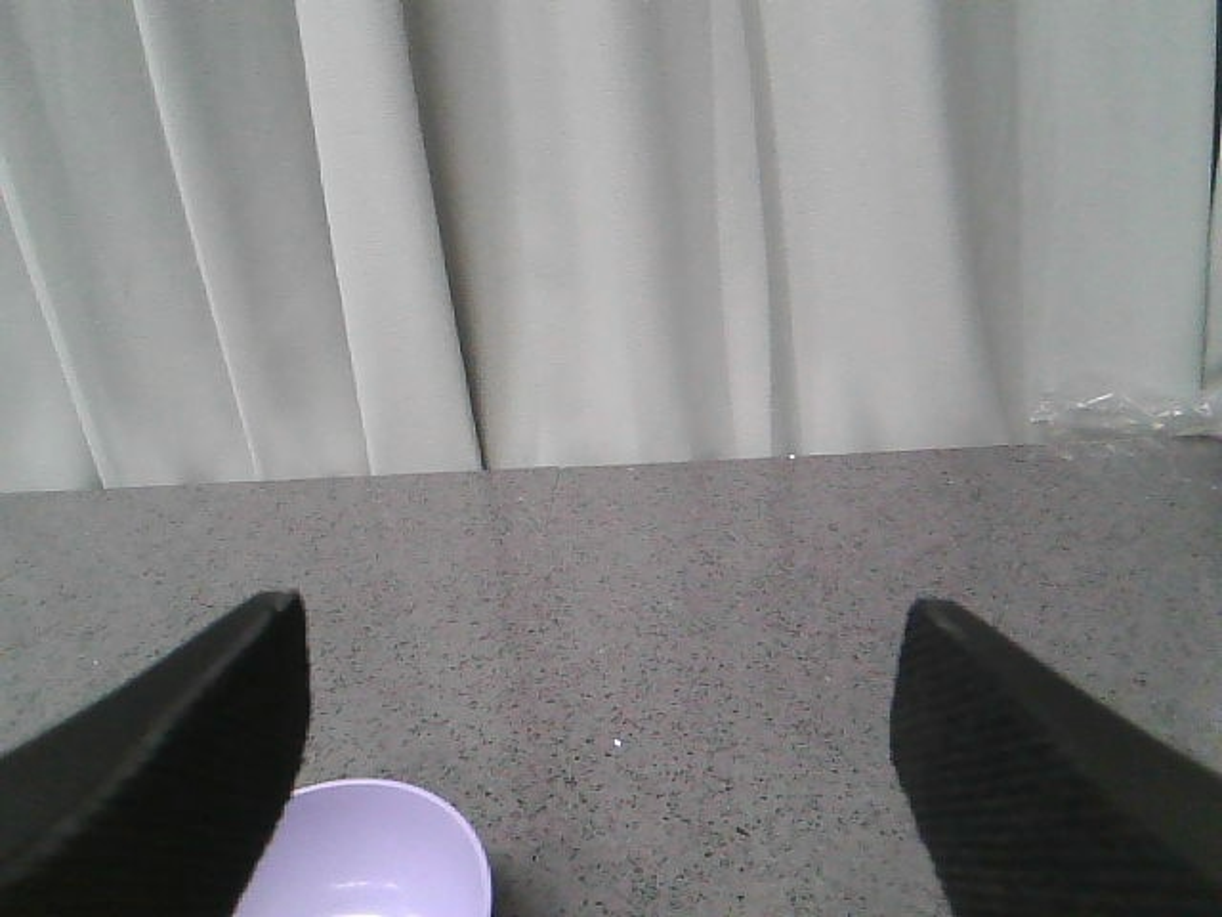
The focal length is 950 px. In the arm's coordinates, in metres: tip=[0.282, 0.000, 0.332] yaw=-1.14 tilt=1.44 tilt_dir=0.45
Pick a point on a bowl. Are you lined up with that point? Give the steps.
Bowl: at (371, 849)
Where the gripper would land if it went straight down: below the image
Offset right in the image ≈ -0.127 m
Offset up in the image ≈ 0.175 m
Image right, in the arm's axes = (cos(yaw), sin(yaw)) = (cos(-1.14), sin(-1.14)) = (0.418, -0.909)
Image up, in the arm's axes = (-sin(yaw), cos(yaw)) = (0.909, 0.418)
Move = offset right · image right + offset up · image up = -0.127 · (0.418, -0.909) + 0.175 · (0.909, 0.418) = (0.106, 0.189) m
Target = tip + move = (0.282, 0.000) + (0.106, 0.189) = (0.388, 0.189) m
Distance to move = √(0.106² + 0.189²) = 0.217 m
Lined up (within 0.02 m)? 0.217 ≥ 0.02, so no
